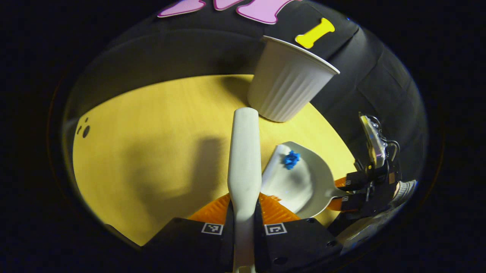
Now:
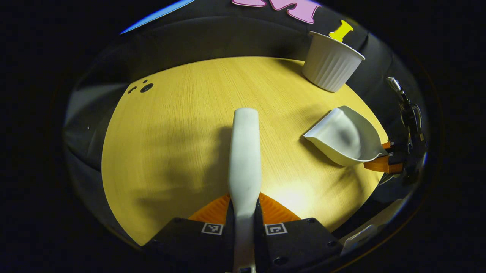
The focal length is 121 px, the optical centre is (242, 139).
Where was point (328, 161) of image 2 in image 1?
hidden
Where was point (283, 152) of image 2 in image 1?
hidden
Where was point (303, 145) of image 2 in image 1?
hidden
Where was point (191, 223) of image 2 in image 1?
on the gripper
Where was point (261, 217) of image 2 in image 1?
on the gripper
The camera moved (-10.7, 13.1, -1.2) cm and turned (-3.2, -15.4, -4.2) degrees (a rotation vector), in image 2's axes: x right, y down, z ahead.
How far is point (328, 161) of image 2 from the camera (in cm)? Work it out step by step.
Match in image 1: hidden, so can't triangulate
Depth by eye ≈ 20.0 cm
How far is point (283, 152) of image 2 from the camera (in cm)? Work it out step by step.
Match in image 1: hidden, so can't triangulate
Depth by eye ≈ 20.5 cm
